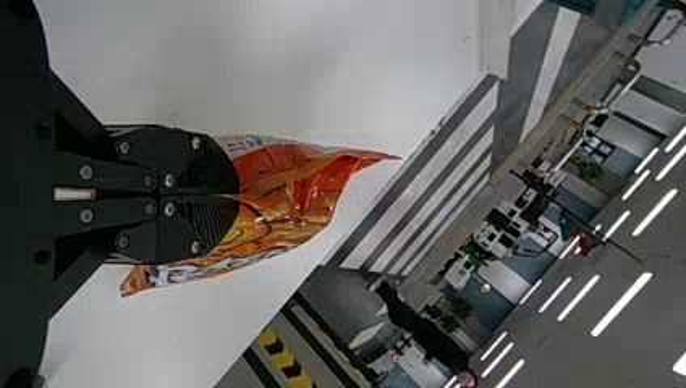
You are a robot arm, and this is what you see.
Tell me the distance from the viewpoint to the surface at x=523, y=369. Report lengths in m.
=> 6.97 m
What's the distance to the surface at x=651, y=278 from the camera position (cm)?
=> 506 cm
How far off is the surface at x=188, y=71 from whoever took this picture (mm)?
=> 255 mm
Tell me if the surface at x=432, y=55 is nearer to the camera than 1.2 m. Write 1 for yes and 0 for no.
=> 1
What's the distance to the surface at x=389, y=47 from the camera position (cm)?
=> 41 cm
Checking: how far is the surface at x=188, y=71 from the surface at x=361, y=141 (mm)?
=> 276 mm
